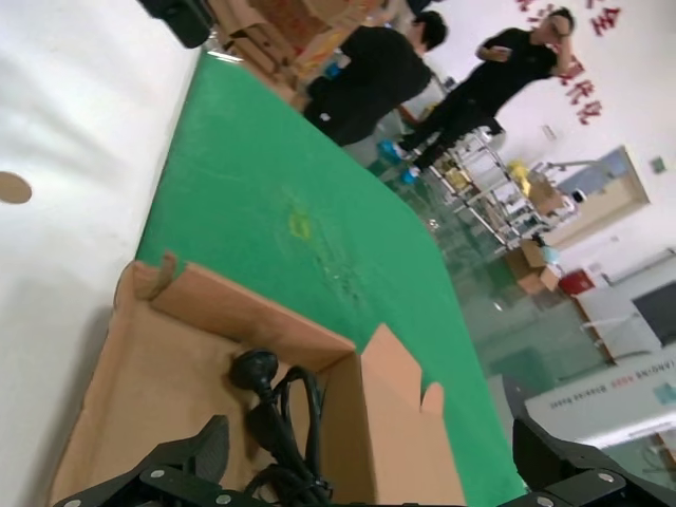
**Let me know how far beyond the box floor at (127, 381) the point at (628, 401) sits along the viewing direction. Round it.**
165 cm.

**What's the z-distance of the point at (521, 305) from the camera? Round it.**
452 cm.

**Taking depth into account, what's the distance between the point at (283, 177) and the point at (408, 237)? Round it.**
32 cm.

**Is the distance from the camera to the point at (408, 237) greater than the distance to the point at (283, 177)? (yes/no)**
Yes.

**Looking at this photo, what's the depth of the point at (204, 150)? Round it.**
46 cm.

